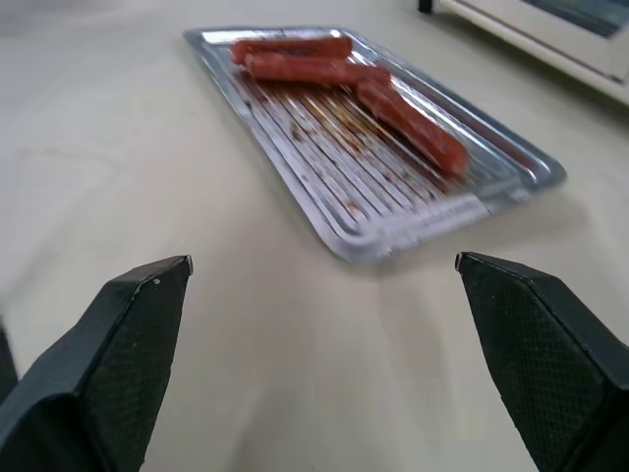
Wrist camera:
<question>The spot at pixel (289, 110) and the spot at pixel (335, 233): which one is nearer to the camera?</question>
<answer>The spot at pixel (335, 233)</answer>
<question>What is the distance between the camera and the spot at pixel (243, 66)?</question>
<answer>25.1 cm</answer>
<question>Depth to the spot at pixel (549, 376), please.</question>
<answer>6.5 cm</answer>
<question>How far is the spot at pixel (270, 271) from where the picture was taken?</question>
<answer>14.7 cm</answer>
